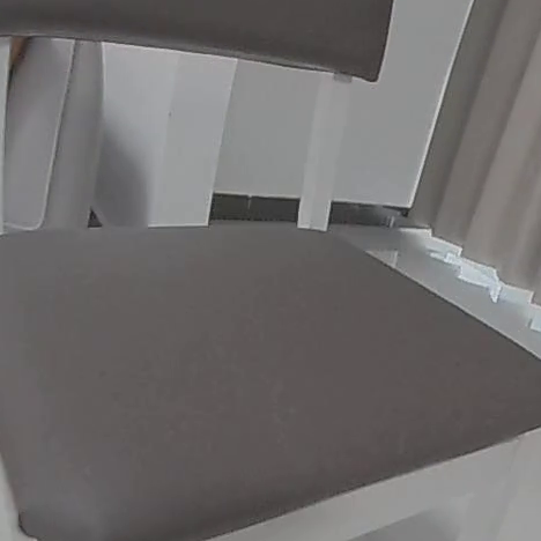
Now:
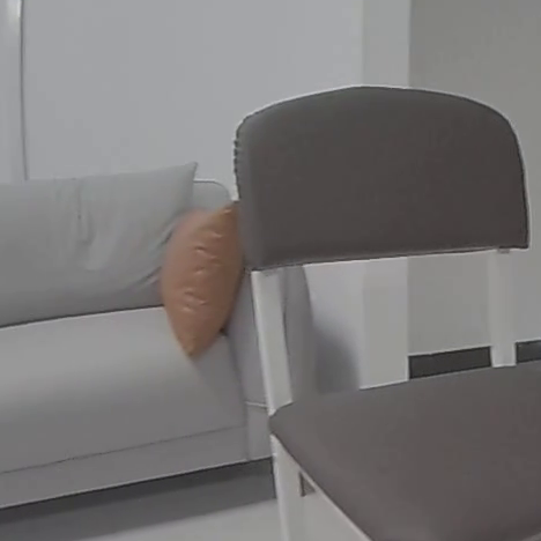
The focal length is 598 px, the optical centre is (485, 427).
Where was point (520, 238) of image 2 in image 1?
[368, 65]
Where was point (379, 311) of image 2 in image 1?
[186, 129]
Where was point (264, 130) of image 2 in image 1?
out of view
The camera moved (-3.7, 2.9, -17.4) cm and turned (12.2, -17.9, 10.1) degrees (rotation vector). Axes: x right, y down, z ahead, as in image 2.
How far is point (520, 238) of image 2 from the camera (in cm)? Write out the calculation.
Match in image 1: (368, 65)
Lens distortion: too large to triangulate
Depth by eye ≈ 81.3 cm
